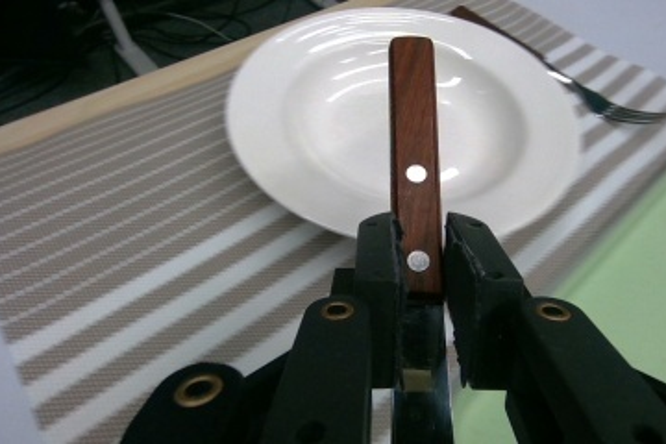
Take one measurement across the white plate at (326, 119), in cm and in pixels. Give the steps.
Actual size ≈ 21.0 cm
Opposite edges: (226, 122), (579, 122)
Size in the image = 579 − 226 = 353 px
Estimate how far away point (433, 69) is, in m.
0.127
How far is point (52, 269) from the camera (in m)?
0.204
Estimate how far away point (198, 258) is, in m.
0.214
